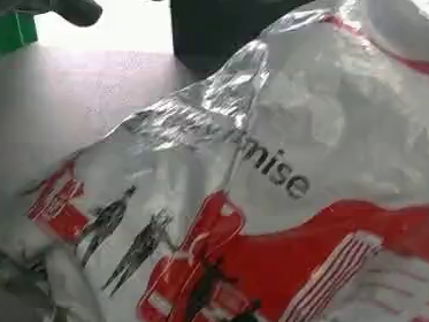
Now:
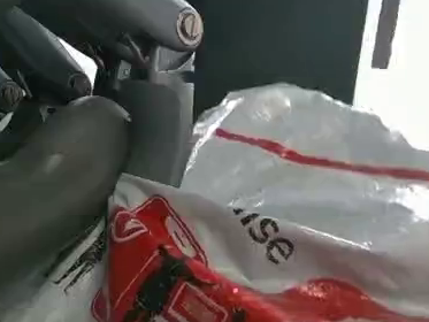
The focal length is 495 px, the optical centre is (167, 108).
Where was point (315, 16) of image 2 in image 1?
out of view
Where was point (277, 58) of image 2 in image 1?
out of view
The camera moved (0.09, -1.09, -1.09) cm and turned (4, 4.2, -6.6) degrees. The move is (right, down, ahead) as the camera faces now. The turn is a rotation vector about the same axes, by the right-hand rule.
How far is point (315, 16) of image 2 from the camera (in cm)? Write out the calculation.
Match in image 1: out of view, so can't triangulate
Estimated depth ≈ 30.4 cm
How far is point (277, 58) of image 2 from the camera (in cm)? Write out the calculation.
Match in image 1: out of view, so can't triangulate
Estimated depth ≈ 32.2 cm
